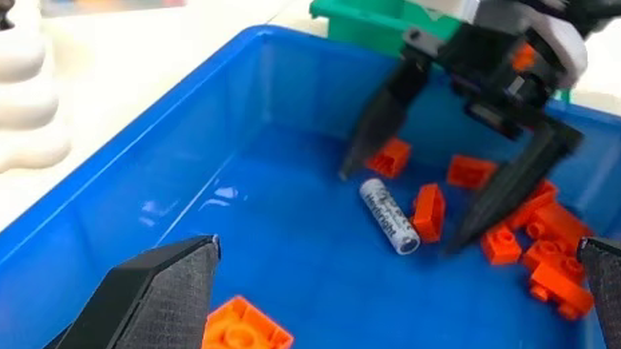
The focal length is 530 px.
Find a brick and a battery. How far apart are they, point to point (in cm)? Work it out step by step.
Brick: pixel (428, 213), depth ≈ 27.0 cm
Battery: pixel (388, 215), depth ≈ 26.6 cm
Gap across the image ≈ 2.1 cm
Depth gap = 27.0 - 26.6 = 0.4 cm
Total distance = sqrt(gap across the image^2 + depth gap^2) = sqrt(2.1^2 + 0.4^2) = 2.1 cm
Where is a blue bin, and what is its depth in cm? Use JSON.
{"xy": [260, 66], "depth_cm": 31.2}
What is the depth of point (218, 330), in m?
0.205
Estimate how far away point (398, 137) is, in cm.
31.9
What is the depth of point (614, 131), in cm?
28.6
